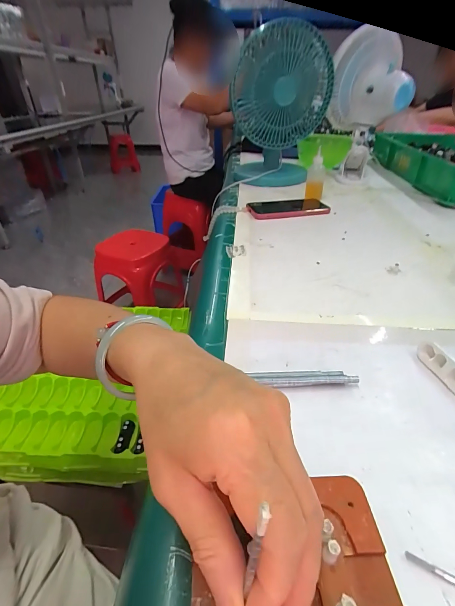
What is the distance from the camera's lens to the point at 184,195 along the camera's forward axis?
1.716 metres

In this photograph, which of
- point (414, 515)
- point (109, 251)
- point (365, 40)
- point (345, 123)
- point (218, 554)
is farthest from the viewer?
point (109, 251)

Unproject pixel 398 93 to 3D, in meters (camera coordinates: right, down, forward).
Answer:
(0.376, -0.461, 0.667)

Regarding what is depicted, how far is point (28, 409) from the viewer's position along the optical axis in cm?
54.8

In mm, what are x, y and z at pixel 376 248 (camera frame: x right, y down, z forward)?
(238, -87, 486)

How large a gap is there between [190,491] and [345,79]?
89.2 cm

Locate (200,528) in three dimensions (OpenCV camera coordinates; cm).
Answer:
(-1.1, 9.2, 12.4)

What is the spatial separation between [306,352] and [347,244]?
0.928 feet

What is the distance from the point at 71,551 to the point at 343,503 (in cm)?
29.9

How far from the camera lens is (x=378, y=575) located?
148 mm

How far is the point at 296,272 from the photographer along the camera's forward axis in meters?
0.423

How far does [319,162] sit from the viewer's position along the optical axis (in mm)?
635

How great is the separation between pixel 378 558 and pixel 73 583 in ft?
0.945

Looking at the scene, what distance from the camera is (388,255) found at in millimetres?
463

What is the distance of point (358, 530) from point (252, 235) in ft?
1.422

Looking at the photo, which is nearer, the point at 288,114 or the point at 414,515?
the point at 414,515

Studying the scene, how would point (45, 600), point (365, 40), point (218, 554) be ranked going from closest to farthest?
point (218, 554), point (45, 600), point (365, 40)

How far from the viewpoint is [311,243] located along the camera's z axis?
0.504 m

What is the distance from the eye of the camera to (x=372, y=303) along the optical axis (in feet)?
1.198

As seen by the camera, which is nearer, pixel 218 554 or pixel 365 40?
pixel 218 554

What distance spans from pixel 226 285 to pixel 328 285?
0.443ft

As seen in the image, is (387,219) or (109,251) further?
(109,251)

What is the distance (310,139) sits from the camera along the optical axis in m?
0.997
